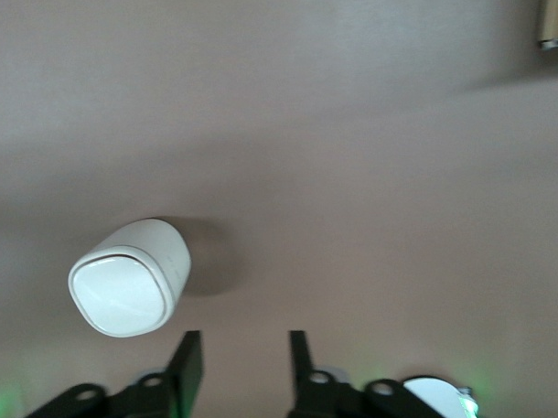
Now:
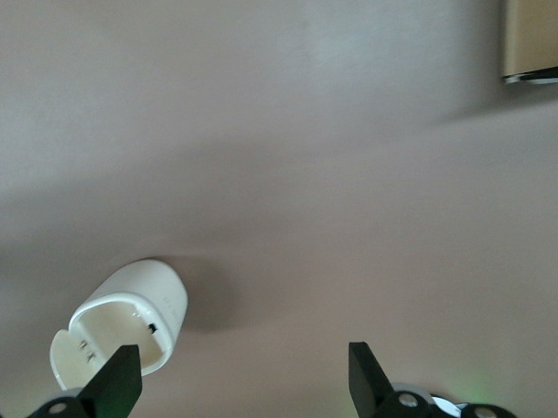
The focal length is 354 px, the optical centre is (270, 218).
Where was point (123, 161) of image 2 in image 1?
[133, 114]
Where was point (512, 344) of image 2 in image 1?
[521, 329]
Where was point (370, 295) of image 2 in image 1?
[378, 270]
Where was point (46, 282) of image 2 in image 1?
[49, 236]
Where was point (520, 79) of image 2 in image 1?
[557, 44]
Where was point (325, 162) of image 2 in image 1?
[341, 126]
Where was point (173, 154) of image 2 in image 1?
[184, 108]
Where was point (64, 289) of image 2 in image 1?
[67, 245]
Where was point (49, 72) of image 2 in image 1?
[59, 14]
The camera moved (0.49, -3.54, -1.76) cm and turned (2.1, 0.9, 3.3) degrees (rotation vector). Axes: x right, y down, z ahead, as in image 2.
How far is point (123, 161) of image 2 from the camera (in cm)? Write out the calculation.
In image 1: (133, 114)
Lens distortion: small
With the camera's turn undone = (133, 114) rotated by (-2.1, -0.9, -3.3) degrees = (123, 135)
Shift in y = 135 - 161 = -26 px
Pixels from centre = 135 - 218 = -83 px
Depth = (focal length · move down - pixels from centre · move ahead) / shift = (354 · (-3.54) - (-83) · (-1.76)) / (-26) = (-1253.16 - 146.08) / (-26) = -1399.24 / (-26) = 53.8 cm
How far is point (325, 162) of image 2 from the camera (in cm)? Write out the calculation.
In image 1: (341, 126)
Lens distortion: small
With the camera's turn undone = (341, 126) rotated by (-2.1, -0.9, -3.3) degrees = (330, 136)
Shift in y = 136 - 162 = -26 px
Pixels from centre = 136 - 218 = -82 px
Depth = (focal length · move down - pixels from centre · move ahead) / shift = (354 · (-3.54) - (-82) · (-1.76)) / (-26) = (-1253.16 - 144.32) / (-26) = -1397.48 / (-26) = 53.7 cm
